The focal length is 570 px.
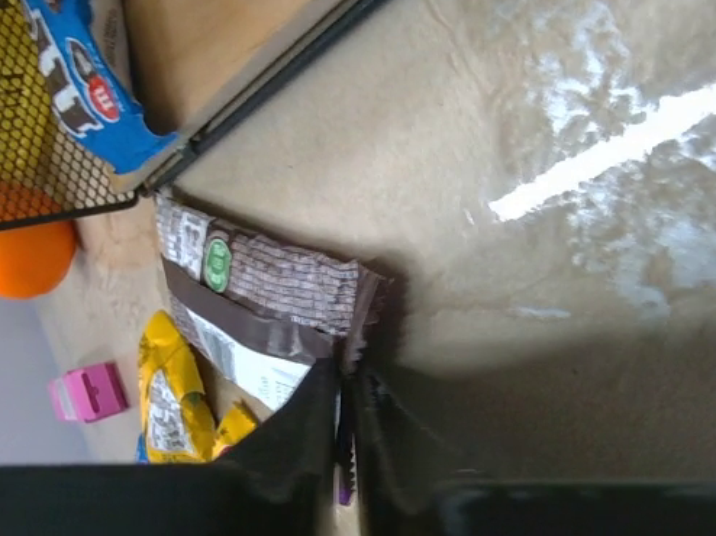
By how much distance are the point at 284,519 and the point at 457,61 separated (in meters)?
0.08

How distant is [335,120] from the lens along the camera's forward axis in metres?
0.13

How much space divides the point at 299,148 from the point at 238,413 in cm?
11.9

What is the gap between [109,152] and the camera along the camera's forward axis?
192mm

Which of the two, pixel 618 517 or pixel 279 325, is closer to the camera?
pixel 618 517

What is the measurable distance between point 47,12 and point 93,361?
370 millimetres

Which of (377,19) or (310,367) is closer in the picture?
(377,19)

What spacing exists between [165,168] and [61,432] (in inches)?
24.27

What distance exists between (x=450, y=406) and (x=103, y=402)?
0.34 m

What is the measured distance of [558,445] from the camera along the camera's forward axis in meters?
0.11

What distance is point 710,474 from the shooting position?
0.276 ft

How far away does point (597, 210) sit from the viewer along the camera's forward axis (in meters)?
0.09

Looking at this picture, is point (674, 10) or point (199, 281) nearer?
point (674, 10)

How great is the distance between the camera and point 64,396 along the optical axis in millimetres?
430

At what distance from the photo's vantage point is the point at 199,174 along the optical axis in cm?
20.1

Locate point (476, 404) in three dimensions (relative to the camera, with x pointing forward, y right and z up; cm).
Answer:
(12.1, 2.5, -2.9)

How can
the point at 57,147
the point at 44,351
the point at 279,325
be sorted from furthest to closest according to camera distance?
the point at 44,351 → the point at 57,147 → the point at 279,325

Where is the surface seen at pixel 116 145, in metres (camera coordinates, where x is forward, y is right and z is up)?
(0.182, -0.077, 0.039)

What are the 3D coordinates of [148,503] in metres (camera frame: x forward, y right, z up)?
(0.032, -0.012, -0.014)

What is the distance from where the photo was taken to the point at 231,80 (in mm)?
136

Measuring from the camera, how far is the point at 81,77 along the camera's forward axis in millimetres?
165

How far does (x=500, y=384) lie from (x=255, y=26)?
89mm

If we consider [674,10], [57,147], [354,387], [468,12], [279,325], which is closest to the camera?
[674,10]
